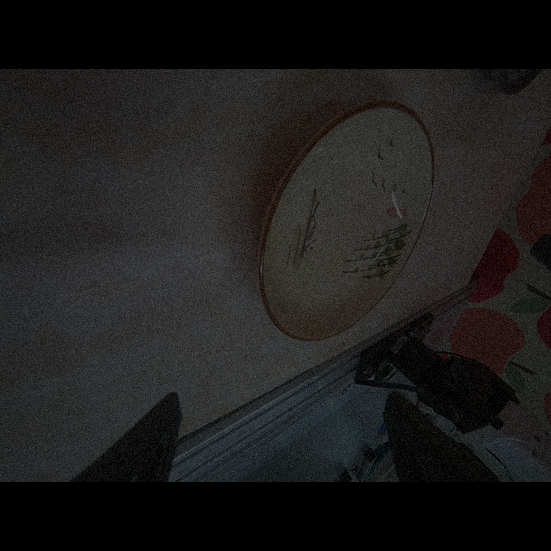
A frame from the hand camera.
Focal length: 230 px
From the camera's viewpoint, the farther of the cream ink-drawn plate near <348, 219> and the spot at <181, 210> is the cream ink-drawn plate near <348, 219>.
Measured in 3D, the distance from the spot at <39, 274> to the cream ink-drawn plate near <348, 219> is 20.9 centimetres.
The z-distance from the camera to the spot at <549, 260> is 16.3 centimetres.
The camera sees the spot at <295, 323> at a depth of 19.7 centimetres.
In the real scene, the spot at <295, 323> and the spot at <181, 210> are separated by 11.9 centimetres, point to point.
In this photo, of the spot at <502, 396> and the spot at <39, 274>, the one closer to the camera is the spot at <39, 274>.
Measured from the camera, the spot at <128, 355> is 16.0 centimetres away.
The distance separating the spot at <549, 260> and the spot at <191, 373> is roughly 28.8 centimetres.
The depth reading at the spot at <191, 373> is 19.7 centimetres.
